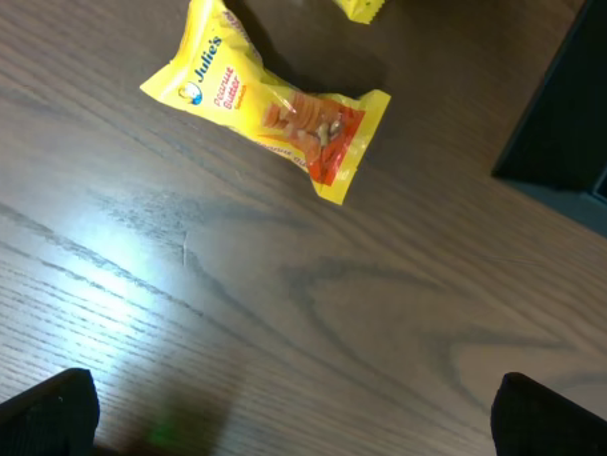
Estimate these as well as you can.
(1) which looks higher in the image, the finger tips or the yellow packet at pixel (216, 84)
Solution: The yellow packet at pixel (216, 84)
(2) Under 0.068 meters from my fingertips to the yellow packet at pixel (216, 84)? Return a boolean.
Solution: False
